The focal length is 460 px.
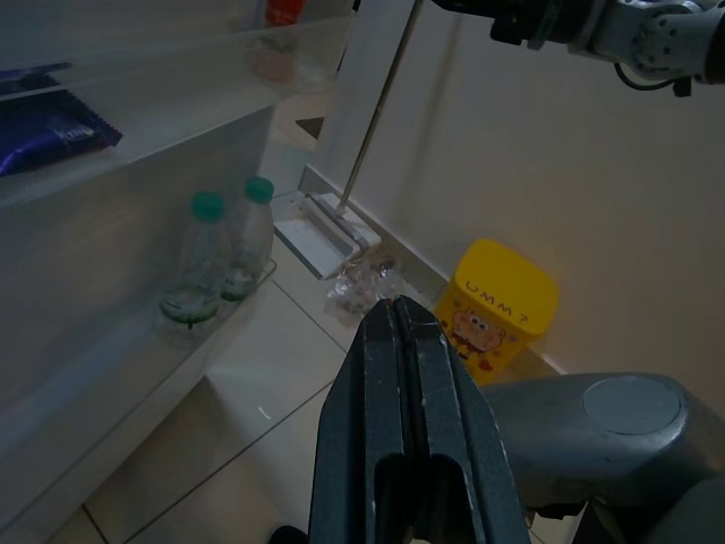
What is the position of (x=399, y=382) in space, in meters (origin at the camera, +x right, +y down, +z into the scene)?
(0.005, 0.018, 0.075)

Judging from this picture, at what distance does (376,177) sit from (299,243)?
23.1cm

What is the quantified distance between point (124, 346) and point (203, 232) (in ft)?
0.45

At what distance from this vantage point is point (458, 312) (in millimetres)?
904

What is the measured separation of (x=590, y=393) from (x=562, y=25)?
285 millimetres

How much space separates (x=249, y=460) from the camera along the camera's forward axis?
2.596ft

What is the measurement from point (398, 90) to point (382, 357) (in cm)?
96.5

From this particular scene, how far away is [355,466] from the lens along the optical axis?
0.07 metres

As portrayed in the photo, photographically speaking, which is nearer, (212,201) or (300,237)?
(212,201)

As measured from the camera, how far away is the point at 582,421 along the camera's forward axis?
0.24 meters

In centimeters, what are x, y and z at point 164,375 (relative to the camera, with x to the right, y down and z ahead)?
(-19.0, 9.9, 43.3)

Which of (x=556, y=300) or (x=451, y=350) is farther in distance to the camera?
(x=556, y=300)

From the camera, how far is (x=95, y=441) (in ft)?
1.25

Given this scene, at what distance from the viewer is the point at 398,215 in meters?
1.05

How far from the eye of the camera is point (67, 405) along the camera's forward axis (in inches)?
14.93

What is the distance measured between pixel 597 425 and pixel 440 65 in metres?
0.82

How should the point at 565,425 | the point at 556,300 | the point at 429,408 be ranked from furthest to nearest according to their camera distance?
1. the point at 556,300
2. the point at 565,425
3. the point at 429,408

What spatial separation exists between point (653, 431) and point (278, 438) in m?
0.70

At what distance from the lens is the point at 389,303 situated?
0.10m

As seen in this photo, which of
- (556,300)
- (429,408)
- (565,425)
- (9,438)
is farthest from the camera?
(556,300)

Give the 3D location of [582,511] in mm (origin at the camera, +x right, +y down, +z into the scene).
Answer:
(118, 131, 247)

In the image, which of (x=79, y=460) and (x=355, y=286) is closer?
(x=79, y=460)

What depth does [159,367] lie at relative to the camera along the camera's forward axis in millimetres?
434
